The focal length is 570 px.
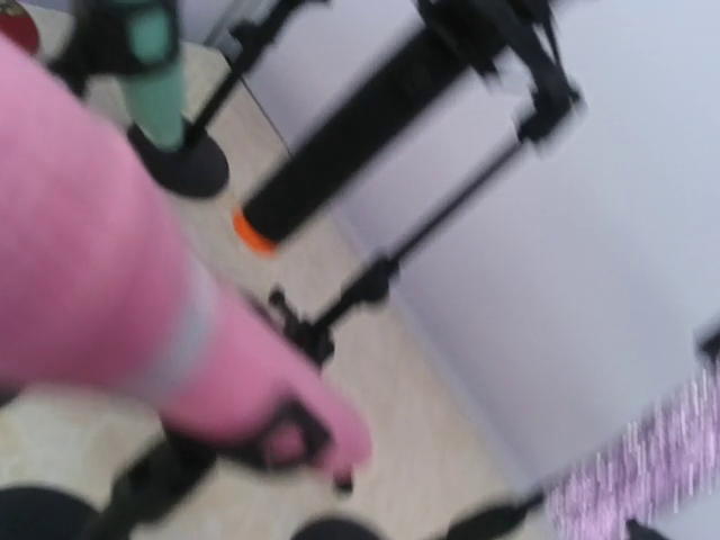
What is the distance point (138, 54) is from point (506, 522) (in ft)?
0.98

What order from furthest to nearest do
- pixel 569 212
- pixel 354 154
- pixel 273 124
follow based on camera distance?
pixel 273 124 > pixel 569 212 > pixel 354 154

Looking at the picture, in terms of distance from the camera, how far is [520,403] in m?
0.63

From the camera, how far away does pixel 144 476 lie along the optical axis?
0.17 metres

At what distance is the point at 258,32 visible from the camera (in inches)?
18.72

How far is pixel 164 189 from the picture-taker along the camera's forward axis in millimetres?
518

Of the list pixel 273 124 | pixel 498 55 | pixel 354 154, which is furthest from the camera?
pixel 273 124

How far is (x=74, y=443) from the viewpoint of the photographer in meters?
0.31

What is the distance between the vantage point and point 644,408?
560mm

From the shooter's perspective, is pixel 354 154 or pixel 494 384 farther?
pixel 494 384

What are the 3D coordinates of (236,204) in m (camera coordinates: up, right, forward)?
(0.068, -0.122, 0.585)

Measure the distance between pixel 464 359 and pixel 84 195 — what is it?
24.89 inches

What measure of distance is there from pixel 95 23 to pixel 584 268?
52.7 centimetres

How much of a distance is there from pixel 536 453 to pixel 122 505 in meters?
0.56

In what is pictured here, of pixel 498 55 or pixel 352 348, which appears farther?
pixel 352 348

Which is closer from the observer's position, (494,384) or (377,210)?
(494,384)

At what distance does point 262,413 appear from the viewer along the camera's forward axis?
13.2 cm

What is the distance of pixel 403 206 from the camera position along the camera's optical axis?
698 mm

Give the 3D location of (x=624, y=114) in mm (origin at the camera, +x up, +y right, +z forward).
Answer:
(162, 280, 551)

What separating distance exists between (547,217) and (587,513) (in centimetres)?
43.0

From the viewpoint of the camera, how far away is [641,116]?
1.779ft

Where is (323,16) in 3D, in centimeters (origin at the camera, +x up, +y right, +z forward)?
(34.5, -4.2, 74.0)

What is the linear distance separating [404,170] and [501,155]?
0.39m
